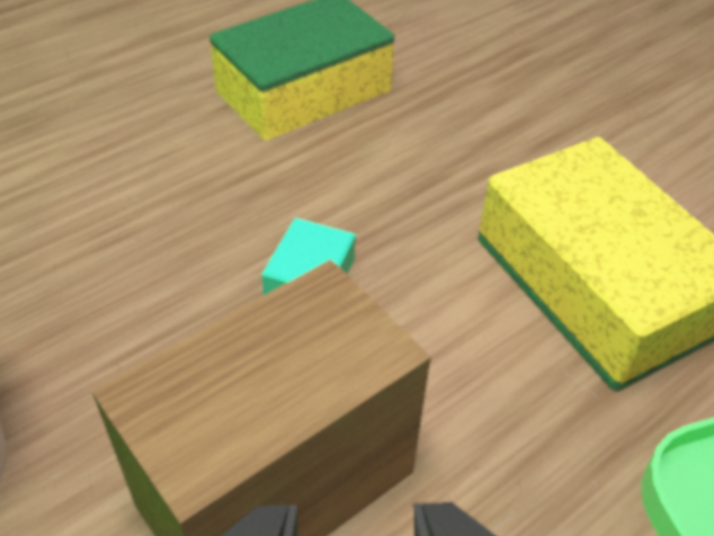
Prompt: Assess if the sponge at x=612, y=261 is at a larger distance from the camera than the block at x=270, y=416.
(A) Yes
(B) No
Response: A

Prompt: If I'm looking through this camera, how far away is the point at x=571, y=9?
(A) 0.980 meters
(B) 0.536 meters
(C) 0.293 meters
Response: B

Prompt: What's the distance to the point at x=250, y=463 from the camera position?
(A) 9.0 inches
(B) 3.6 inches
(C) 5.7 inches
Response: A

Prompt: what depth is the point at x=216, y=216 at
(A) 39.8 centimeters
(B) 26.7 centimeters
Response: A

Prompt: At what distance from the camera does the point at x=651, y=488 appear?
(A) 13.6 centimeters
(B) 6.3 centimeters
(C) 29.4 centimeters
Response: C

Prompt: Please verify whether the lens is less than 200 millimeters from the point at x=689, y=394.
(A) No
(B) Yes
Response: A

